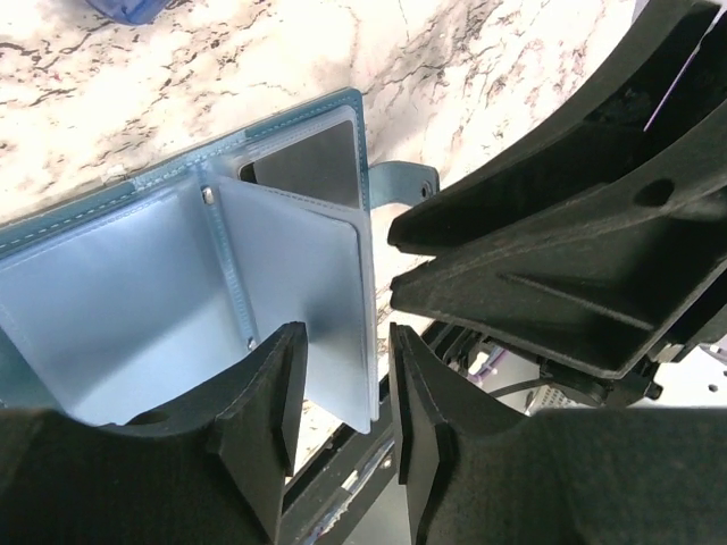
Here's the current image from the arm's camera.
* **the spot at pixel (x=123, y=326) depth estimate:** 13.6 cm.
* **the spot at pixel (x=142, y=284) or the spot at pixel (x=660, y=193) in front:** The spot at pixel (x=660, y=193).
* **the spot at pixel (x=107, y=100) depth from viewpoint:** 11.7 cm.
* **the spot at pixel (x=258, y=40) camera range:** 14.4 cm.
* **the spot at pixel (x=585, y=144) depth (from camera):** 14.4 cm.
* **distance camera to the spot at pixel (x=333, y=152):** 18.0 cm.
* **distance between the spot at pixel (x=123, y=326) and the spot at pixel (x=258, y=40):** 10.1 cm.
* **measured distance the spot at pixel (x=107, y=100) to the spot at pixel (x=585, y=144):** 14.3 cm.
